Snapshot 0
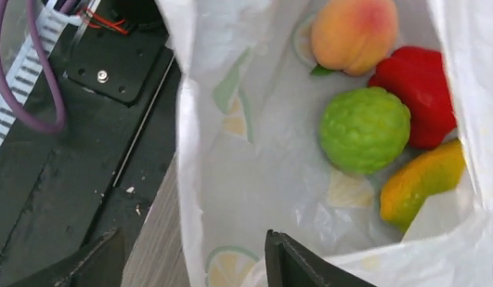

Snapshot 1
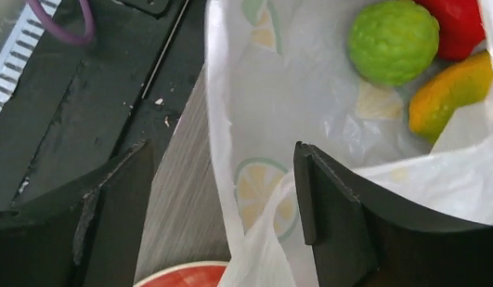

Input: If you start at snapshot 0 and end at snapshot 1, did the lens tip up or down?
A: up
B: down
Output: B
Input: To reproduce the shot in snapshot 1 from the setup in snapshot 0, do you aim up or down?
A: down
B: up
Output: A
